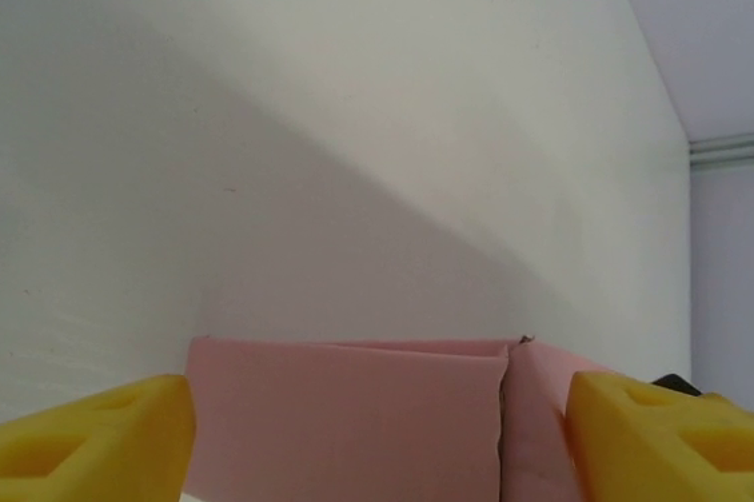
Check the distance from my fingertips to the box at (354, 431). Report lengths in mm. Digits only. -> 16
